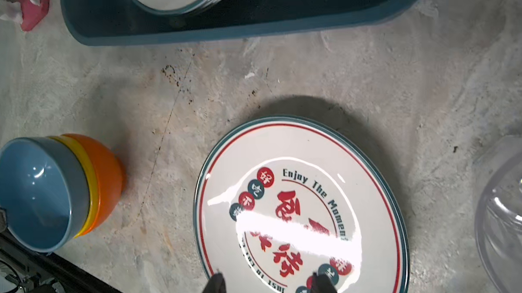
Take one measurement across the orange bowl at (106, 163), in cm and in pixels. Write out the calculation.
Real size ≈ 9.1 cm
Edge pixels: (92, 138), (104, 220)
Apparent size = √((104 − 92)² + (220 − 138)²) = 83 px
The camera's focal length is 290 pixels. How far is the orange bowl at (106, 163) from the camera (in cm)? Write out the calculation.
Distance = focal length × real size / apparent size = 290 × 9.1 / 83 = 31.8 cm
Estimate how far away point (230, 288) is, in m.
0.294
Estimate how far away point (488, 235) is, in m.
0.201
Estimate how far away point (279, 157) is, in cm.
26.8
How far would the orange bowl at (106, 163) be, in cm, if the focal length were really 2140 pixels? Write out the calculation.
Distance = focal length × real size / apparent size = 2140 × 9.1 / 83 = 234.6 cm
